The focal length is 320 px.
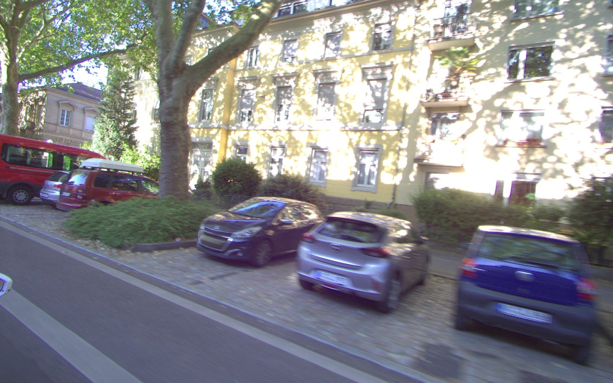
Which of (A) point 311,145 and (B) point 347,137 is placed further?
(A) point 311,145

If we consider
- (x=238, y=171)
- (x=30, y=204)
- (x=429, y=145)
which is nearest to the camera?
(x=30, y=204)

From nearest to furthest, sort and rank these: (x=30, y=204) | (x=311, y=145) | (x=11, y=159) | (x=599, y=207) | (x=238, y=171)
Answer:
(x=599, y=207) → (x=11, y=159) → (x=30, y=204) → (x=238, y=171) → (x=311, y=145)

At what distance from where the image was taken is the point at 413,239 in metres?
6.06

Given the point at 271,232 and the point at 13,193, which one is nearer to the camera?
the point at 271,232

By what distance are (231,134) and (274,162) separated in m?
4.31

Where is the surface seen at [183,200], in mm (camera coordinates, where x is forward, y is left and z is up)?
(9399, 3711, -27)

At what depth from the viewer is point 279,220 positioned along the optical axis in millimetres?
7474

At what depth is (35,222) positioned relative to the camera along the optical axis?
893 centimetres

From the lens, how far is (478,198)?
12993 millimetres

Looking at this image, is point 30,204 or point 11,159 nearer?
point 11,159

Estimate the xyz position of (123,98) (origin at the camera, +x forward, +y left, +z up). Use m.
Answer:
(24.54, 14.37, 7.60)

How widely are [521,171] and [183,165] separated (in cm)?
1381

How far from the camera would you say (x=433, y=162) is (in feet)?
48.7

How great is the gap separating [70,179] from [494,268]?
38.2 ft

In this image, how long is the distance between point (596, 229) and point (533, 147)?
504cm

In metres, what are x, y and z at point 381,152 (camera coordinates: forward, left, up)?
(17.01, -3.98, 2.46)

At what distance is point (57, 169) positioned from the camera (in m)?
12.6

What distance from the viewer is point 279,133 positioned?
67.4 feet

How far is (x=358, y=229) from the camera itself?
512 centimetres

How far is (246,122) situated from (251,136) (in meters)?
1.24

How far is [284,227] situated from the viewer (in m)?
7.52

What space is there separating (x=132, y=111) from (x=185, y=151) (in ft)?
83.5
